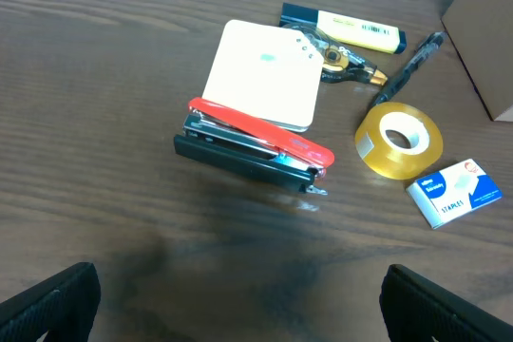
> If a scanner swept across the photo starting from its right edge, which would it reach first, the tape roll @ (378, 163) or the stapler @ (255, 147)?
the tape roll
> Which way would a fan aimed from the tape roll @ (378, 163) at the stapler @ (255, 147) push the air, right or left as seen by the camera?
left
